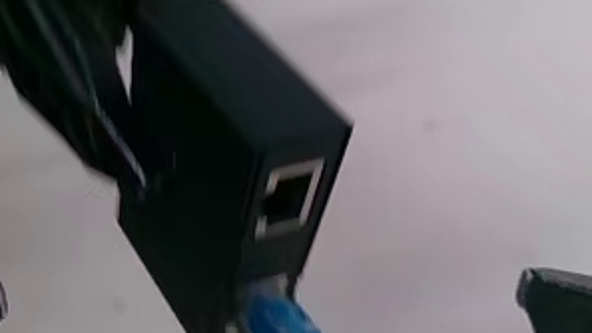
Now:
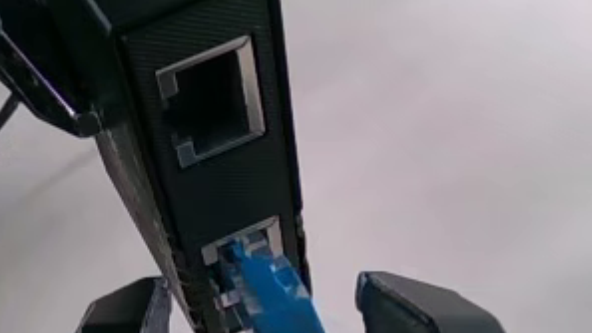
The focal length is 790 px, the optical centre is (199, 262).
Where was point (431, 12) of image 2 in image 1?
hidden
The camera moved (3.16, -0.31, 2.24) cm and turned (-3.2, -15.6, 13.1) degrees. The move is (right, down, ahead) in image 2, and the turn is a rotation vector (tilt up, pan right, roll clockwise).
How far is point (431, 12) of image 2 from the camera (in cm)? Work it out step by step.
Match in image 1: hidden, so can't triangulate
Depth ~ 27.1 cm
